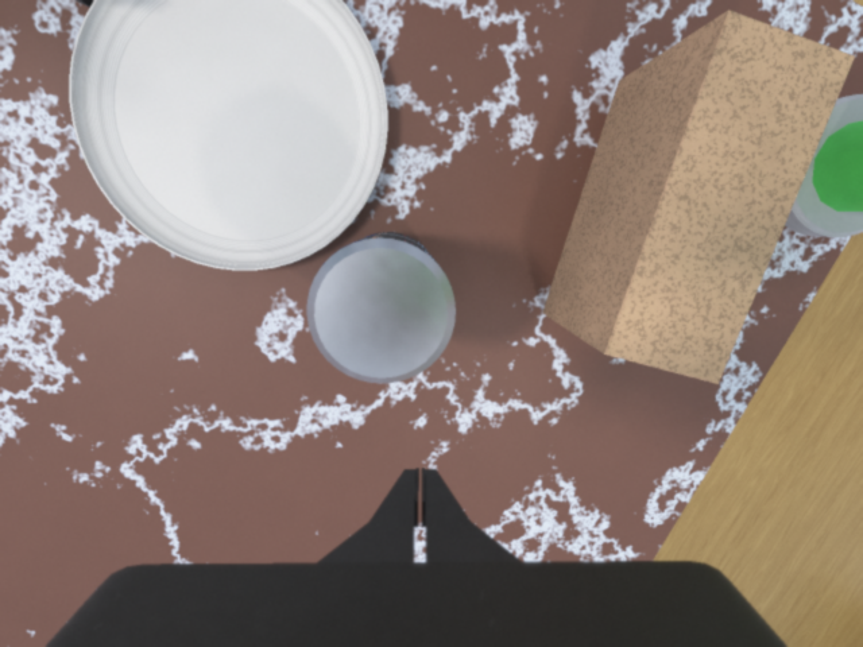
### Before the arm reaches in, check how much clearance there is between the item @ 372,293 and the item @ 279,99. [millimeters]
11 millimetres

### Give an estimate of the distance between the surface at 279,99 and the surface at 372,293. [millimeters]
171 millimetres

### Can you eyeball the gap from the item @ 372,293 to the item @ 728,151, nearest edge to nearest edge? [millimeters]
78 millimetres

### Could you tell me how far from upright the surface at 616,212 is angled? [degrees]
0 deg

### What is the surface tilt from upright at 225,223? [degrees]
90 deg

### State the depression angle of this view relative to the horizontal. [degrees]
77 deg

